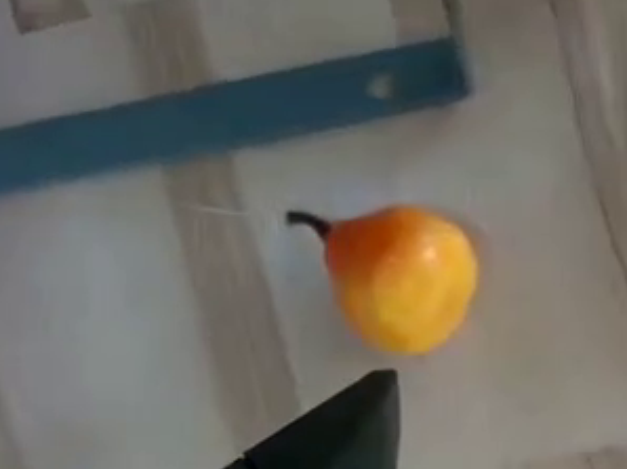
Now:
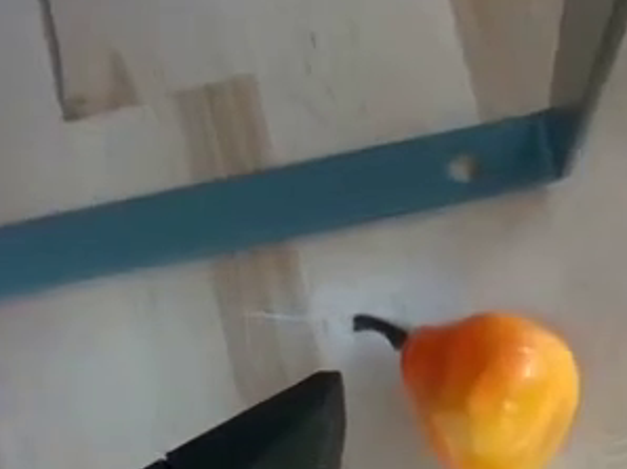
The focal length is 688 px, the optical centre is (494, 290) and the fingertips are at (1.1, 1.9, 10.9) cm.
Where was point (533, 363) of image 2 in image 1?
[431, 250]
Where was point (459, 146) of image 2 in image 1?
[379, 66]
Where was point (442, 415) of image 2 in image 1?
[356, 294]
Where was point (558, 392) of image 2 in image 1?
[454, 274]
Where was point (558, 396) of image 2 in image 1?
[454, 278]
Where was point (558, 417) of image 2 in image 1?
[458, 296]
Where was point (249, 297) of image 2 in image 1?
[195, 194]
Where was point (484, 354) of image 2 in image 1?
[392, 244]
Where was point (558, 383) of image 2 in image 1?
[454, 267]
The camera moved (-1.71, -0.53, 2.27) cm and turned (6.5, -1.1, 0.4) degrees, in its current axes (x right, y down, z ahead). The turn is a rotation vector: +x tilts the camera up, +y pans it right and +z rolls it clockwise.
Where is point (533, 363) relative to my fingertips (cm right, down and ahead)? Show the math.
In image 1: (431, 250)
Lens distortion: small
Corrected for the turn = (431, 250) rotated by (-6.5, 1.1, -0.4) degrees = (444, 329)
Parallax in x = 444 − 533 = -89 px
Pixels from centre = 444 − 494 = -50 px
Depth = (focal length × move right − pixels from centre × move ahead) / parallax = (688 × (-1.71) − (-50) × 2.27) / (-89) = (-1176.48 − (-113.5)) / (-89) = -1062.98 / (-89) = 11.9 cm
Right of the camera = (x − centre x) × depth / focal length = (533 − 494) × 11.9 / 688 = 0.7 cm
Down from the camera = (y − centre y) × depth / focal length = (363 − 290) × 11.9 / 688 = 1.3 cm
Offset = (right, down, depth) − fingertips = (0.7, 1.3, 11.9) − (1.1, 1.9, 10.9) = (-0.4, -0.6, 1.0) cm
Between the fingers? maybe
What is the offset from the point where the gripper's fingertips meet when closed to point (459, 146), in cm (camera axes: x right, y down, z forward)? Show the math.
In image 1: (379, 66)
Lens distortion: small
Corrected for the turn = (379, 66) rotated by (-6.5, 1.1, -0.4) degrees = (394, 151)
Parallax in x = 394 − 459 = -65 px
Pixels from centre = 394 − 494 = -100 px
Depth = (focal length × move right − pixels from centre × move ahead) / parallax = (688 × (-1.71) − (-100) × 2.27) / (-65) = (-1176.48 − (-227)) / (-65) = -949.48 / (-65) = 14.6 cm
Right of the camera = (x − centre x) × depth / focal length = (459 − 494) × 14.6 / 688 = -0.7 cm
Down from the camera = (y − centre y) × depth / focal length = (146 − 290) × 14.6 / 688 = -3.1 cm
Offset = (right, down, depth) − fingertips = (-0.7, -3.1, 14.6) − (1.1, 1.9, 10.9) = (-1.8, -5.0, 3.7) cm
Between the fingers? no
